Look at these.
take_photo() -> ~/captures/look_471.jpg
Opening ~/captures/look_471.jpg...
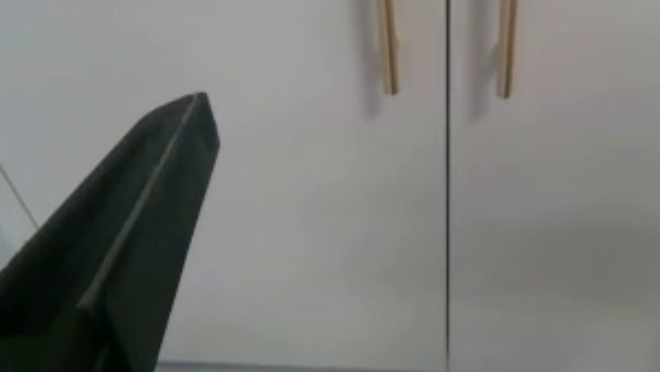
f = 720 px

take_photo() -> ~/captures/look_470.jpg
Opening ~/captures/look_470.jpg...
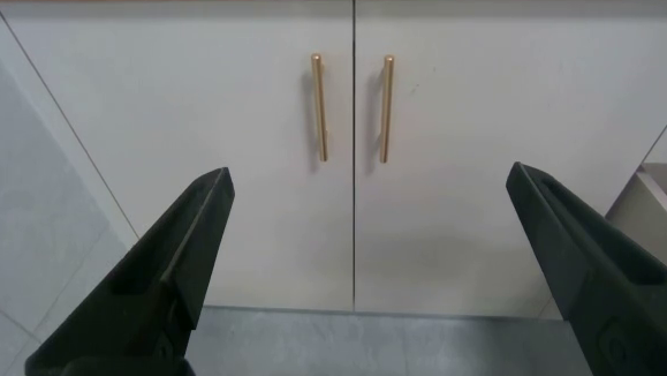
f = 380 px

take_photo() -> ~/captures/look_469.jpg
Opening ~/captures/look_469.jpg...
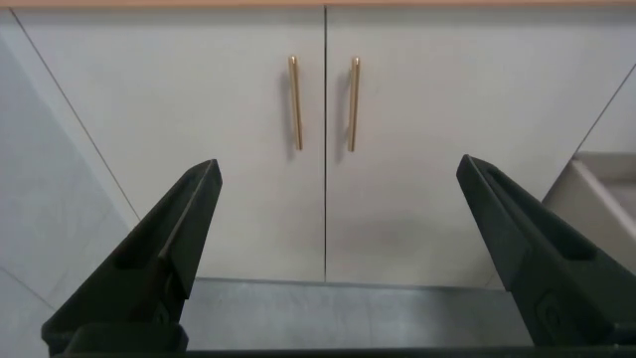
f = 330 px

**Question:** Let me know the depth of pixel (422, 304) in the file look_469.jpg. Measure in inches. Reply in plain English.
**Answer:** Measured from the camera, pixel (422, 304) in the file look_469.jpg is 34.6 in away.

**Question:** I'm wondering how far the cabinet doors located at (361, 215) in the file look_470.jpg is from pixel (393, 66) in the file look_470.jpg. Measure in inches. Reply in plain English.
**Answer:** A straight line from pixel (393, 66) in the file look_470.jpg to the cabinet doors located at (361, 215) in the file look_470.jpg would be 10.5 in long.

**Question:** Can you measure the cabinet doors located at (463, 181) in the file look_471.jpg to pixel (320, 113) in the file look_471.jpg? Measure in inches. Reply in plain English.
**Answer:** Pixel (320, 113) in the file look_471.jpg lies at a distance from the cabinet doors located at (463, 181) in the file look_471.jpg of about 5.4 in.

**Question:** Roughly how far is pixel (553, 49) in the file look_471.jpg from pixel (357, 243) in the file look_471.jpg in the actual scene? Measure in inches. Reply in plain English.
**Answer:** The real-world distance between pixel (553, 49) in the file look_471.jpg and pixel (357, 243) in the file look_471.jpg is approximately 10.8 in.

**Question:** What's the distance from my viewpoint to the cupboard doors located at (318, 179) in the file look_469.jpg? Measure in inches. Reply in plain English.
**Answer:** The cupboard doors located at (318, 179) in the file look_469.jpg sits 22.8 in from the camera.

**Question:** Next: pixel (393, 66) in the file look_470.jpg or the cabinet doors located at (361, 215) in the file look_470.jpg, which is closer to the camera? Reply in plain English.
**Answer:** Of the cabinet doors located at (361, 215) in the file look_470.jpg and pixel (393, 66) in the file look_470.jpg, the one nearer the lens is pixel (393, 66) in the file look_470.jpg.

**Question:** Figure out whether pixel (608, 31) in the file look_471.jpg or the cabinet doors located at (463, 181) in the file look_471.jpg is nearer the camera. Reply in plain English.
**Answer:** When the cabinet doors located at (463, 181) in the file look_471.jpg and pixel (608, 31) in the file look_471.jpg are compared by distance to the camera, the closer is pixel (608, 31) in the file look_471.jpg.

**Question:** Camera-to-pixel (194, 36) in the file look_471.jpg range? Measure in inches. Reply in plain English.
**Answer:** The camera depth at pixel (194, 36) in the file look_471.jpg is 20.7 in.

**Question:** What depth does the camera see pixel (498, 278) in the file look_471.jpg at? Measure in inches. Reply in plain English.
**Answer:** From the look of it, pixel (498, 278) in the file look_471.jpg is 27.4 in from the camera.

